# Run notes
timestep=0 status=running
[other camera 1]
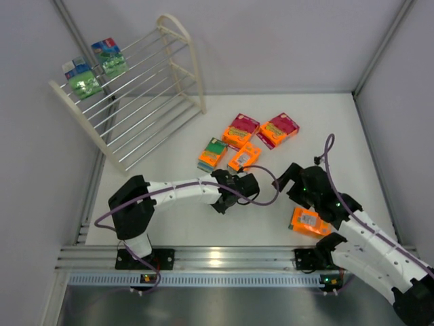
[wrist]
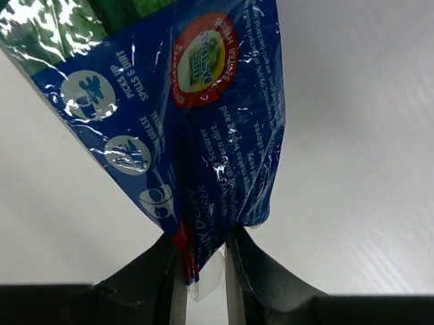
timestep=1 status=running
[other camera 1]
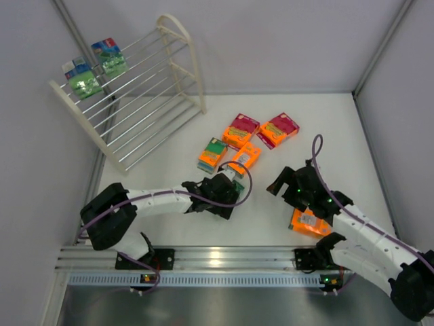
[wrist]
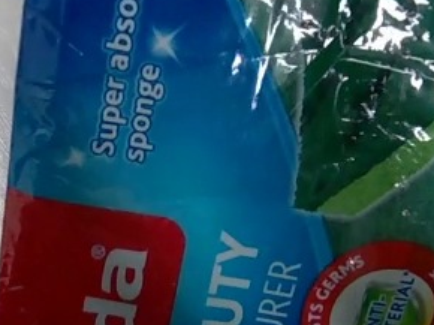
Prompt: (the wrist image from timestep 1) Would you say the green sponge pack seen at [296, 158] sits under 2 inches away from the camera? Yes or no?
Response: no

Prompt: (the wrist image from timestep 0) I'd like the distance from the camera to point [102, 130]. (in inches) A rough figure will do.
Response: 3

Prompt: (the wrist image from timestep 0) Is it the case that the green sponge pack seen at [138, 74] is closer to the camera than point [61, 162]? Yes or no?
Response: yes

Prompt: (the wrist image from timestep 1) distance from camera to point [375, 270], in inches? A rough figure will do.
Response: 3

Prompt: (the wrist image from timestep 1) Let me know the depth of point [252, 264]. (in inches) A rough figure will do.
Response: 3

